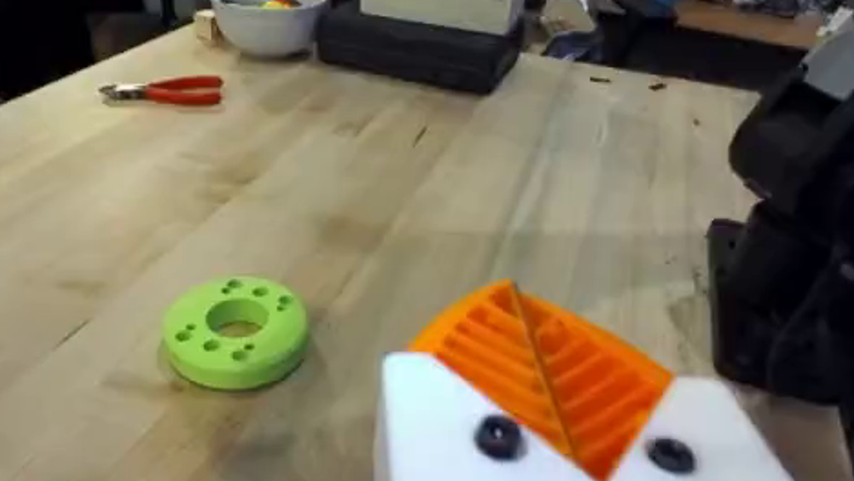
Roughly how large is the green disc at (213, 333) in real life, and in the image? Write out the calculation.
Actual span ≈ 8.5 cm
Edge pixels: (162, 333), (306, 333)
Apparent span = 306 - 162 = 144 px
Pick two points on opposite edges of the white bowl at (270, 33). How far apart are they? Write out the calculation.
Actual span ≈ 12.4 cm
Edge pixels: (217, 17), (317, 17)
Apparent span = 317 - 217 = 100 px
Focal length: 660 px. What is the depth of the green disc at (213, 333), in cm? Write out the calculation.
Depth = focal length * actual span / apparent span = 660 * 8.5 / 144 = 39.0 cm
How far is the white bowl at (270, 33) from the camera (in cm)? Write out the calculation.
Depth = focal length * actual span / apparent span = 660 * 12.4 / 100 = 81.8 cm
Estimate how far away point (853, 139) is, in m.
0.363
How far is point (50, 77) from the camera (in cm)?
254.0
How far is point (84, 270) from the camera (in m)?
0.475
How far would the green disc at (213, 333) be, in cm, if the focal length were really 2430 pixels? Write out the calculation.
Depth = focal length * actual span / apparent span = 2430 * 8.5 / 144 = 143.4 cm
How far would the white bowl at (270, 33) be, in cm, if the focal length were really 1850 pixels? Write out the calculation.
Depth = focal length * actual span / apparent span = 1850 * 12.4 / 100 = 229.4 cm
